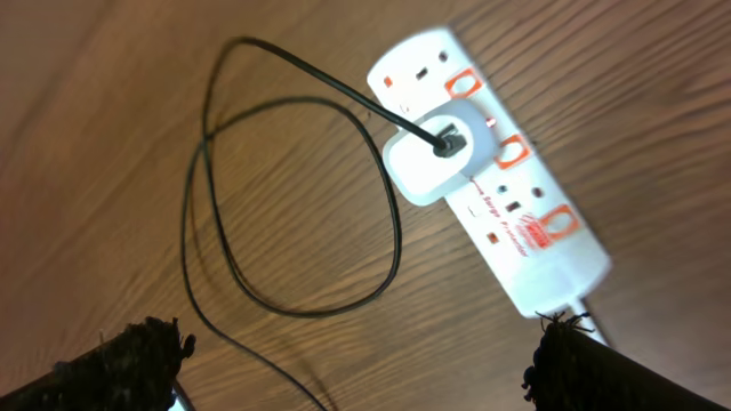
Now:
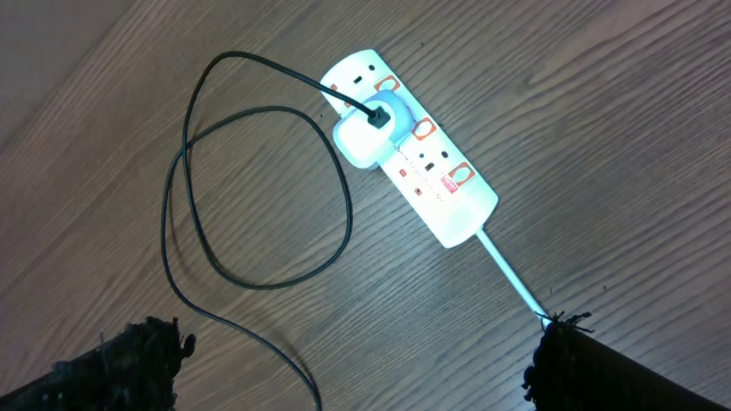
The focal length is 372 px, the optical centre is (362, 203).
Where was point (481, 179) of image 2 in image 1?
[587, 233]
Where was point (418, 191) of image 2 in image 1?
[493, 237]
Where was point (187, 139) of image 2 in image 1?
[208, 130]
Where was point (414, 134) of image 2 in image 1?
[495, 161]
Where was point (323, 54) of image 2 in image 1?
[376, 30]
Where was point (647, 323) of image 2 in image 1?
out of view
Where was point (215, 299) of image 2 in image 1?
[238, 316]
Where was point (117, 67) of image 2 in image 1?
[132, 34]
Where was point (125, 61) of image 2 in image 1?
[140, 26]
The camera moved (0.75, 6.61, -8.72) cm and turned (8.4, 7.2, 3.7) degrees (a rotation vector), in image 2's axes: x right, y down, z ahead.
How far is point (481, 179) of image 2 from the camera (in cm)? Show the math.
Match in image 1: (587, 233)
Lens distortion: small
Without the rotation = (587, 233) rotated by (-8.4, -7.2, -3.7) degrees = (534, 273)
Shift in y = 273 - 179 = 94 px
Pixels from centre = 273 - 203 = 70 px
Depth = (focal length · move down - pixels from centre · move ahead) / shift = (372 · 6.61 - 70 · (-8.72)) / 94 = (2458.92 - (-610.4)) / 94 = 3069.32 / 94 = 32.7 cm
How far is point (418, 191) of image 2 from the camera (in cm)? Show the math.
Match in image 1: (493, 237)
Lens distortion: small
Without the rotation = (493, 237) rotated by (-8.4, -7.2, -3.7) degrees = (448, 284)
Shift in y = 284 - 191 = 93 px
Pixels from centre = 284 - 203 = 81 px
Depth = (focal length · move down - pixels from centre · move ahead) / shift = (372 · 6.61 - 81 · (-8.72)) / 93 = (2458.92 - (-706.32)) / 93 = 3165.24 / 93 = 34.0 cm
